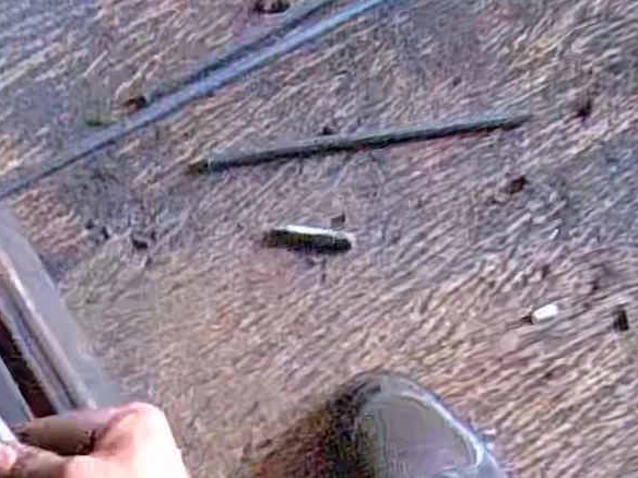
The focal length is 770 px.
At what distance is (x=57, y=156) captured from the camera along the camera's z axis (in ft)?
2.10

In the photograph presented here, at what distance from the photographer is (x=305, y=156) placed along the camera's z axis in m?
0.65

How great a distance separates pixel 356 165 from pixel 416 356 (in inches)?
6.56

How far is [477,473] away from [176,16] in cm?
45.7

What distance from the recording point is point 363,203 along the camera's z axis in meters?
0.63

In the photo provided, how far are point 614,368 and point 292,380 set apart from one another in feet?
0.82

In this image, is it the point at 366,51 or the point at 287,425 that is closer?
the point at 287,425

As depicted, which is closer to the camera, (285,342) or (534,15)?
(285,342)

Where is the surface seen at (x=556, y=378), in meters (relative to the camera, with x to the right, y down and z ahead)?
(0.183, 0.107, 0.593)

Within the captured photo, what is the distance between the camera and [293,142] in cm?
64.7

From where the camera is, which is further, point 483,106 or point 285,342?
point 483,106

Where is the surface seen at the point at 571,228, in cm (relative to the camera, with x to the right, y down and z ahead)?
(20.7, -0.8, 62.9)

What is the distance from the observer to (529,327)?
60.6cm

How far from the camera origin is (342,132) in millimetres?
651

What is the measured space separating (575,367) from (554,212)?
0.13 m

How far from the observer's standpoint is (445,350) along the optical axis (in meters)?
0.60

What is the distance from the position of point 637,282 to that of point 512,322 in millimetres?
106

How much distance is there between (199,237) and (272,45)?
0.18m

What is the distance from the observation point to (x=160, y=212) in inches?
24.74

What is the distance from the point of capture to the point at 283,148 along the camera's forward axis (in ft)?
2.12

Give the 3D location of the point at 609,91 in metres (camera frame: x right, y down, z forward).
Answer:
(0.250, -0.128, 0.664)
